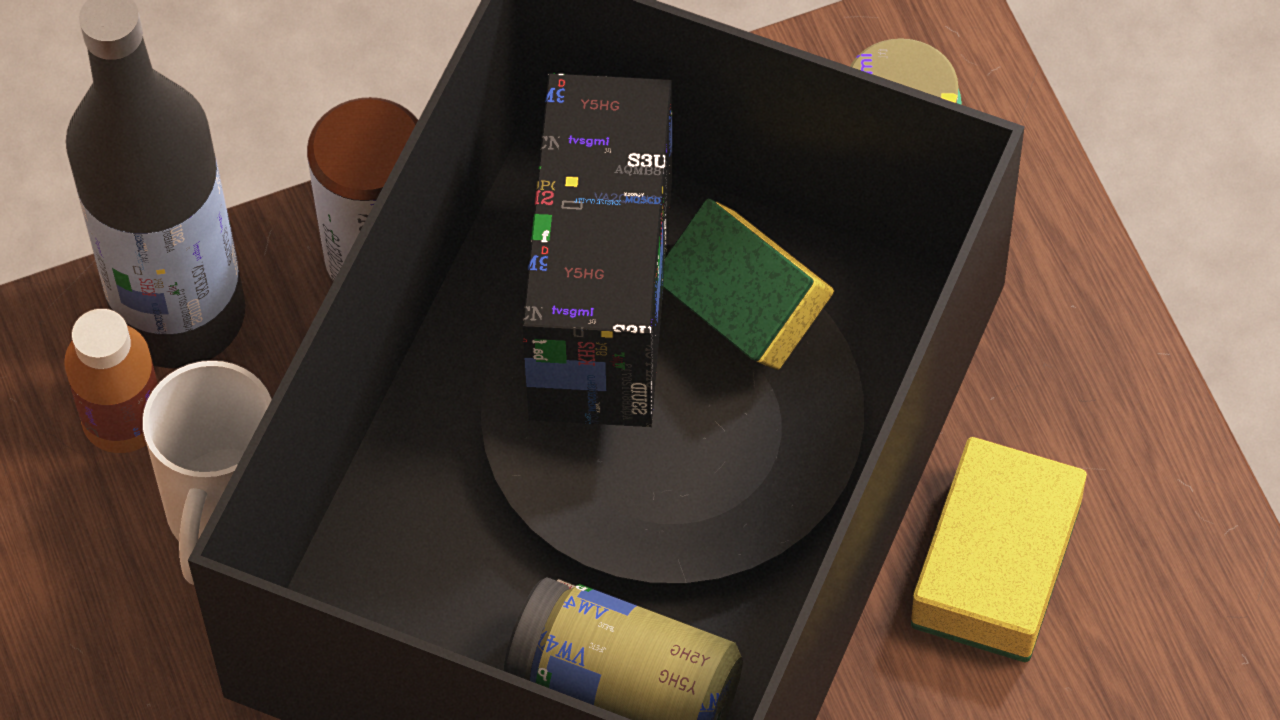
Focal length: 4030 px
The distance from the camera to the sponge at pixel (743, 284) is 2.2 meters.
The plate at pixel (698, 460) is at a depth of 2.2 meters.
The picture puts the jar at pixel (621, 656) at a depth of 2.1 meters.
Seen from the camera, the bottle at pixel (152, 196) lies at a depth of 2.1 meters.
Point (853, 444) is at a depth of 2.2 meters.
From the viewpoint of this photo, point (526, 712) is 2.0 meters away.
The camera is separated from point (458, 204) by 2.3 meters.
